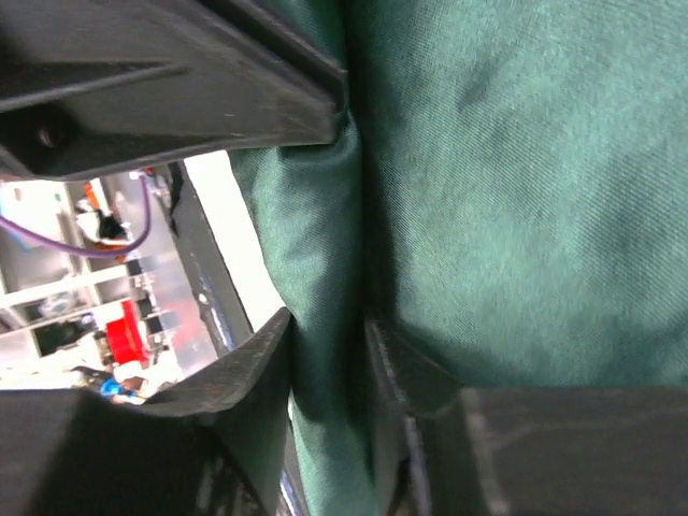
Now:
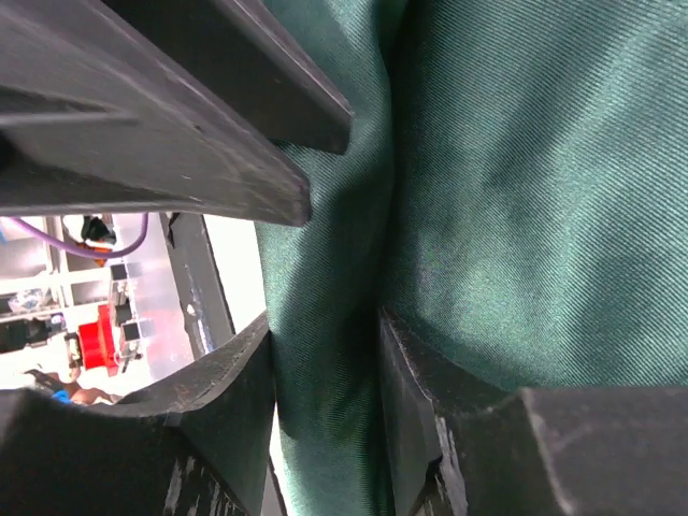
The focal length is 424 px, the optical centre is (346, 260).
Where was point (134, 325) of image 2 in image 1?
[156, 318]
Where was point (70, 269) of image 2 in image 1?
[92, 269]
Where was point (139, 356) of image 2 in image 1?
[166, 347]
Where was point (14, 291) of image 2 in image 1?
[43, 297]
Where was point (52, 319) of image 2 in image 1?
[82, 320]
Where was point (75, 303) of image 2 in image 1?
[102, 302]
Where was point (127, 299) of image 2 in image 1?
[146, 293]
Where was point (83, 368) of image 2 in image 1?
[116, 364]
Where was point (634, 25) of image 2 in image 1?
out of view
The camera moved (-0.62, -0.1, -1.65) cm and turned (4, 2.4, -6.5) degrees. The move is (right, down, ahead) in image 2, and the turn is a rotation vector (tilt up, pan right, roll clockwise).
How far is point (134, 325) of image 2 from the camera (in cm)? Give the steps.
Same point in image 1: (156, 318)
Lens distortion: small
Without the rotation = (156, 318) rotated by (-4, -2.4, 6.5) degrees = (125, 326)
Parallax in x = 125 - 134 = -9 px, too small to triangulate
Estimated depth: about 76.3 cm
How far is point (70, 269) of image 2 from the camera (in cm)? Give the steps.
Same point in image 1: (92, 269)
Lens distortion: small
Without the rotation = (92, 269) rotated by (-4, -2.4, 6.5) degrees = (66, 269)
Parallax in x = 66 - 70 = -4 px, too small to triangulate
Estimated depth: about 183.5 cm
